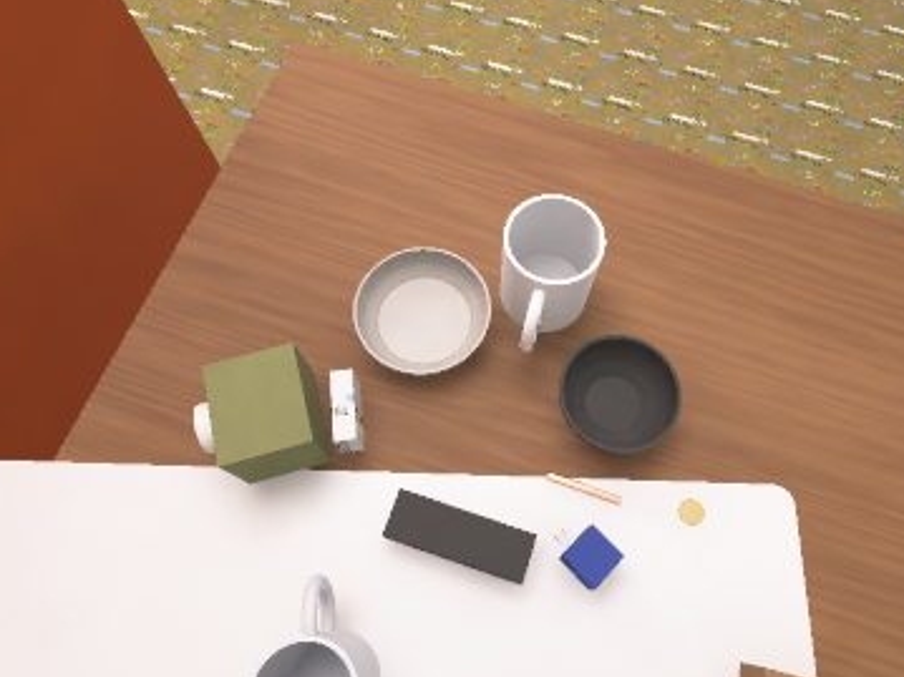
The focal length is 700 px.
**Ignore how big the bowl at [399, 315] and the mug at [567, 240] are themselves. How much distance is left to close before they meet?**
Approximately 1.3cm

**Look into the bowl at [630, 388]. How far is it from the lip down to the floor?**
Approximately 3.3cm

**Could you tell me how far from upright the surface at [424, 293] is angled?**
Approximately 90 degrees

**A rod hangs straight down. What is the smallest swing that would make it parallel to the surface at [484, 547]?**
Approximately 90 degrees

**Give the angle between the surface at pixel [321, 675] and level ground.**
Approximately 0 degrees

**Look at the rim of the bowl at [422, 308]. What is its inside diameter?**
Approximately 10.7cm

